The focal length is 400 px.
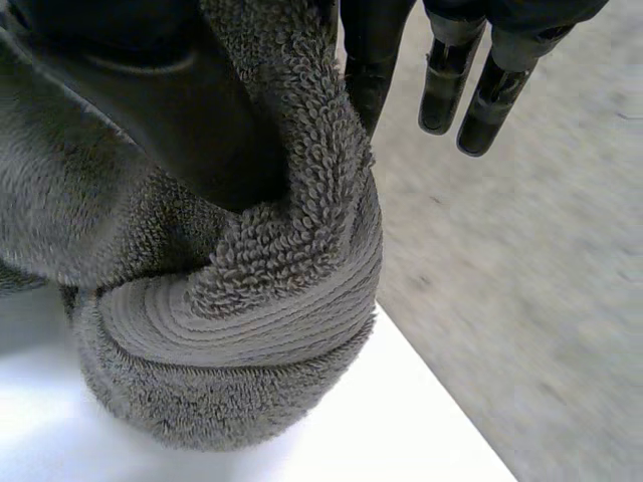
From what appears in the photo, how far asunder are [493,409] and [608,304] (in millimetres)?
193

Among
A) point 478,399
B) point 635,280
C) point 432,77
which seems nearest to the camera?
point 432,77

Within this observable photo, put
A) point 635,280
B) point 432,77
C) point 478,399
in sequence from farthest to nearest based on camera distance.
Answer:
1. point 478,399
2. point 635,280
3. point 432,77

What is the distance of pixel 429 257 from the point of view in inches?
22.49

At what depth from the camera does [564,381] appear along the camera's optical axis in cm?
48.0

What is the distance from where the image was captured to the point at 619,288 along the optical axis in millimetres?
456

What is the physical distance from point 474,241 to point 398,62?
297mm

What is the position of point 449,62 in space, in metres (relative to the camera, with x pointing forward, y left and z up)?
(0.161, -0.054, 0.072)

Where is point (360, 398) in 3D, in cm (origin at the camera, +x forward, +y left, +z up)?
(41.6, -4.4, -16.9)

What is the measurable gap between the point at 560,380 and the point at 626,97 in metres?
0.347

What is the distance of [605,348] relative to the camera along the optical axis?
461mm

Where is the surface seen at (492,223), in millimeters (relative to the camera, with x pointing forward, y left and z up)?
(530, -235, 19)

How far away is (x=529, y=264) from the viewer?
50.5cm

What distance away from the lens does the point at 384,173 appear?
613 mm

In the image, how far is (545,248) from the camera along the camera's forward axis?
19.56 inches

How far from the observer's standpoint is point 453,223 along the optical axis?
21.91 inches

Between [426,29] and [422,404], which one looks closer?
[422,404]

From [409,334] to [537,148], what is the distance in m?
0.307

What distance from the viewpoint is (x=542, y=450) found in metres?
0.489

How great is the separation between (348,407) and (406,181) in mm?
338

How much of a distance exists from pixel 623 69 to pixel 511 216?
0.682 ft

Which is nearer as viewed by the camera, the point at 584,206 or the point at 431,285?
the point at 584,206

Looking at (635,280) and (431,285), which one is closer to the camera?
(635,280)
